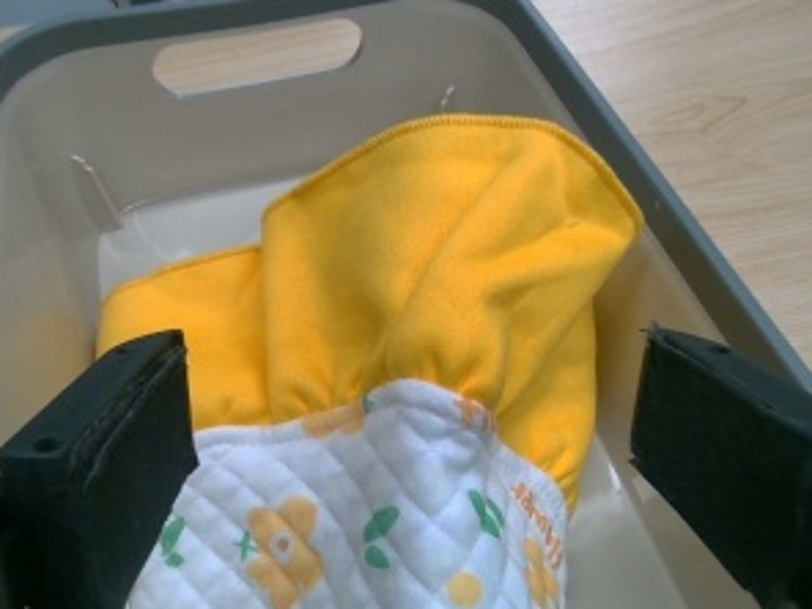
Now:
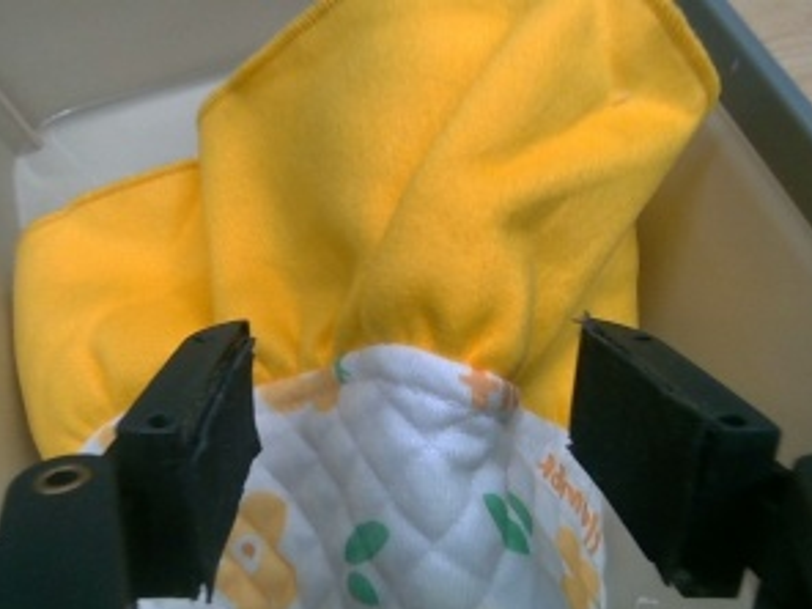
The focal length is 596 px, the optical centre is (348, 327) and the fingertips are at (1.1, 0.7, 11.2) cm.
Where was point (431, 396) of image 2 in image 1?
[434, 415]
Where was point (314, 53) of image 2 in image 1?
[358, 177]
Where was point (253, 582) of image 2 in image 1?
[284, 571]
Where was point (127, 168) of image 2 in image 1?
[193, 248]
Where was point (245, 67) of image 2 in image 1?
[305, 182]
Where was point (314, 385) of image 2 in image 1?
[344, 416]
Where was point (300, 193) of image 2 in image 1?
[341, 274]
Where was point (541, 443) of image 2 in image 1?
[514, 472]
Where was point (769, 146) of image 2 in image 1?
[682, 263]
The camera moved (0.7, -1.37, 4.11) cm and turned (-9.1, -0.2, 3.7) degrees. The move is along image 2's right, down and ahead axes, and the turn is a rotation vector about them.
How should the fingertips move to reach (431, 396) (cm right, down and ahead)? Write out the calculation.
Same point in image 1: (434, 415)
Lens distortion: small
Without the rotation = (434, 415) rotated by (9.1, 0.2, -3.7) degrees = (438, 314)
Parallax in y = 314 − 396 = -82 px
Pixels from centre = 314 − 327 = -13 px
Depth = (focal length × move down − pixels from centre × move ahead) / parallax = (596 × (-1.37) − (-13) × 4.11) / (-82) = (-816.52 − (-53.43)) / (-82) = -763.09 / (-82) = 9.3 cm
Right of the camera = (x − centre x) × depth / focal length = (431 − 348) × 9.3 / 596 = 1.3 cm
Down from the camera = (y − centre y) × depth / focal length = (396 − 327) × 9.3 / 596 = 1.1 cm
Offset = (right, down, depth) − fingertips = (1.3, 1.1, 9.3) − (1.1, 0.7, 11.2) = (0.2, 0.4, -1.9) cm
Would the fingertips close on that exact spot? yes
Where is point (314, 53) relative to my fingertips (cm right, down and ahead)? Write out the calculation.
Same point in image 1: (358, 177)
Lens distortion: small
Without the rotation = (358, 177) rotated by (9.1, 0.2, -3.7) degrees = (347, 71)
Parallax in x = 347 − 314 = 33 px
Pixels from centre = 347 − 348 = -1 px
Depth = (focal length × move right − pixels from centre × move ahead) / parallax = (596 × 0.7 − (-1) × 4.11) / 33 = (417.2 − (-4.11)) / 33 = 421.31 / 33 = 12.8 cm
Right of the camera = (x − centre x) × depth / focal length = (314 − 348) × 12.8 / 596 = -0.7 cm
Down from the camera = (y − centre y) × depth / focal length = (53 − 327) × 12.8 / 596 = -5.9 cm
Offset = (right, down, depth) − fingertips = (-0.7, -5.9, 12.8) − (1.1, 0.7, 11.2) = (-1.8, -6.6, 1.6) cm
Would the fingertips close on that exact spot? no
